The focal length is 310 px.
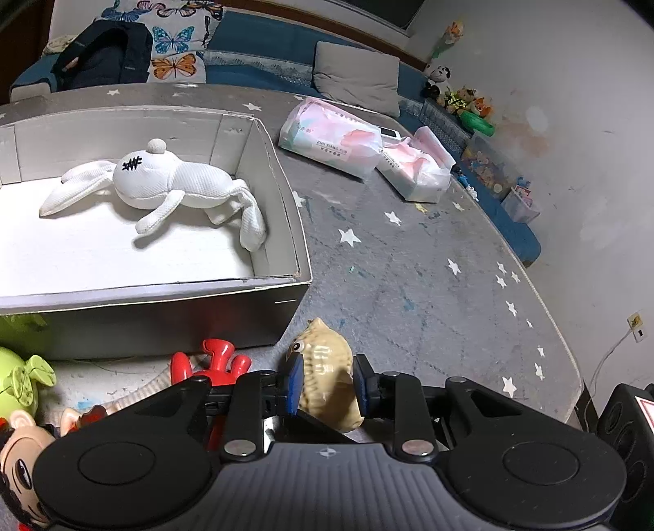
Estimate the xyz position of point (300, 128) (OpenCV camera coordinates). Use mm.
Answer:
(-35, -193, 334)

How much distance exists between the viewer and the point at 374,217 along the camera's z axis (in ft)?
1.139

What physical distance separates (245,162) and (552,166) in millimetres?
2039

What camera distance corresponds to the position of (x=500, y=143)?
67.94 inches

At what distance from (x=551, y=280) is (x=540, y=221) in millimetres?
391

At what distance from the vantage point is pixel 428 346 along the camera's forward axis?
26.4 centimetres

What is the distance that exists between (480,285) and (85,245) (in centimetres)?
42.7

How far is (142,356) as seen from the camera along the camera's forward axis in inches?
6.12

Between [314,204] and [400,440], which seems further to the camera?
[314,204]

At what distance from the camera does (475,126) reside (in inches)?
66.38

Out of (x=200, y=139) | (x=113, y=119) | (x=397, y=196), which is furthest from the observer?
(x=397, y=196)

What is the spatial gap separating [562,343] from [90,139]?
0.672 metres

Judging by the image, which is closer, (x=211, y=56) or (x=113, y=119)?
(x=113, y=119)

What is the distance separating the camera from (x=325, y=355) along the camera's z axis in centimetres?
16.2

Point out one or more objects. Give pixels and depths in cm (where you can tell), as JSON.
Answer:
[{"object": "white floor", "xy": [198, 256], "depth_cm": 21.6}, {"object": "red plastic toy", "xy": [216, 363], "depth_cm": 15.7}, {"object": "white plush rabbit", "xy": [163, 186], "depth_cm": 19.5}, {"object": "grey star-patterned mat", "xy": [429, 278], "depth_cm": 32.3}, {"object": "lime-green toy", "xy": [22, 375]}, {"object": "small eye", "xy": [298, 346]}]

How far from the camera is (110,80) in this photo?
2.323 ft

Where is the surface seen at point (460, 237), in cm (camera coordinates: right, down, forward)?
(19.1, -7.3, 41.3)

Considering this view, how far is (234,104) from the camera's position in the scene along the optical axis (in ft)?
1.306
